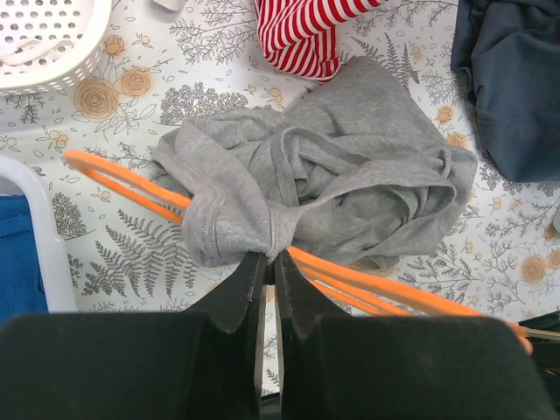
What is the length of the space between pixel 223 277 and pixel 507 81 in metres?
0.389

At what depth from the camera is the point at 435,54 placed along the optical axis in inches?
16.10

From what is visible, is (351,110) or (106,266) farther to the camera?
(351,110)

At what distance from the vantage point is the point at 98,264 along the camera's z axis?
334mm

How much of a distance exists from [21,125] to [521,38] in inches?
20.91

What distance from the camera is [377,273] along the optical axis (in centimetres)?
40.1

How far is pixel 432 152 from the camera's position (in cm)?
36.2

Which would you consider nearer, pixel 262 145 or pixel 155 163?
pixel 262 145

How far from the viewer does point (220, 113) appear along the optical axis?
0.356 metres

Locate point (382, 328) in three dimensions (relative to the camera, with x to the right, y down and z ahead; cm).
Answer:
(1.1, 1.1, 3.3)

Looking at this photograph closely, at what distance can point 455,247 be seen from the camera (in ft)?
1.388

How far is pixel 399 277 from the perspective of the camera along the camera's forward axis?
1.335ft

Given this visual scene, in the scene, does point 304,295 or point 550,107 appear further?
point 550,107

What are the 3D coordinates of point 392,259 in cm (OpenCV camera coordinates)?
(13.3, 5.1, 38.2)

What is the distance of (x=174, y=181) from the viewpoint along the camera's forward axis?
34.7cm

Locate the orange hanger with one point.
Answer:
(114, 179)

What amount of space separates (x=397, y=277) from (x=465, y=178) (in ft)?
0.444

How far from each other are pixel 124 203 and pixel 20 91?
0.425 feet
